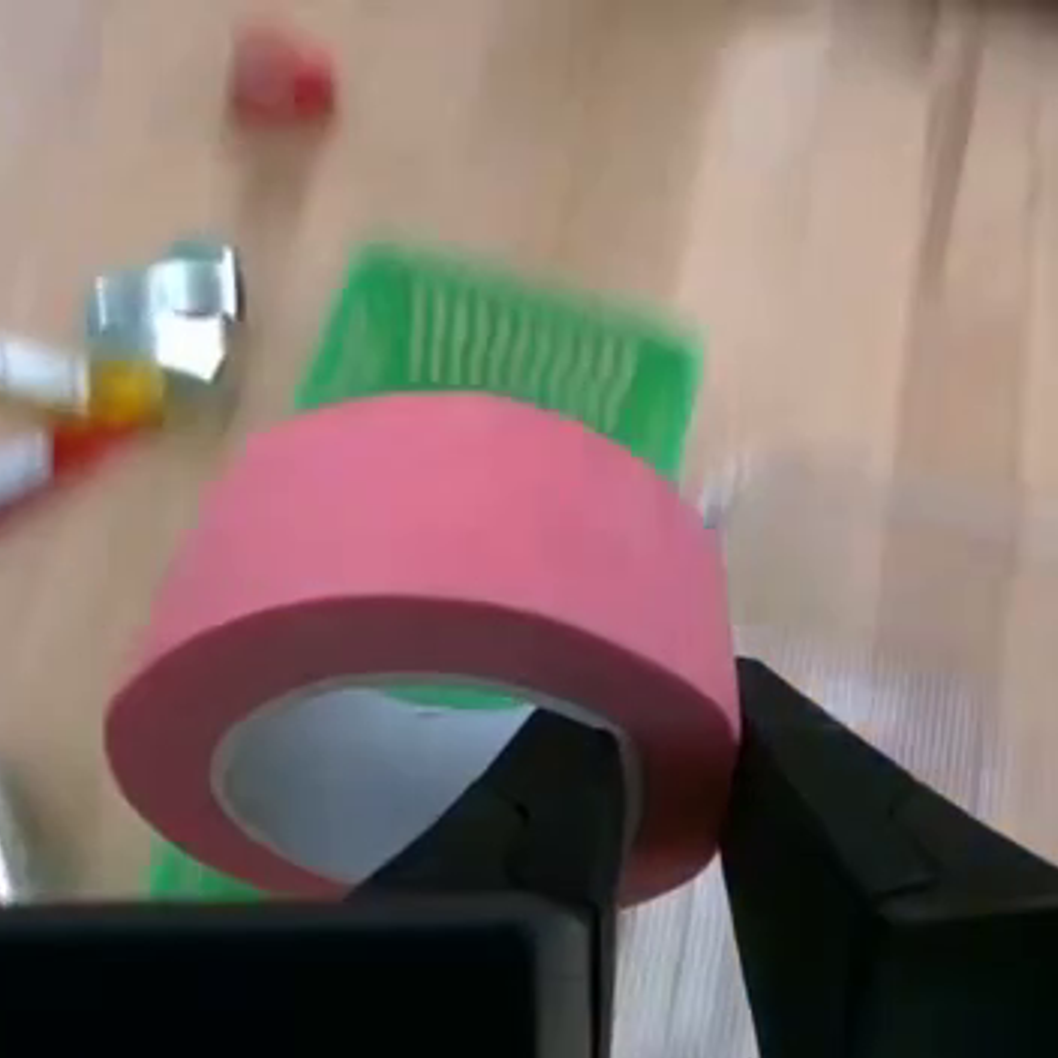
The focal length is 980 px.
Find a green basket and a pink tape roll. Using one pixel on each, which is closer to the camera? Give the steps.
Green basket: pixel (440, 326), depth ≈ 31.9 cm
Pink tape roll: pixel (440, 542), depth ≈ 8.7 cm
Comparison: 8.7 < 31.9
Answer: pink tape roll
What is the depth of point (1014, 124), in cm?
42.3
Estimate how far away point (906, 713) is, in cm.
33.8
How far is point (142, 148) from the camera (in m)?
0.360
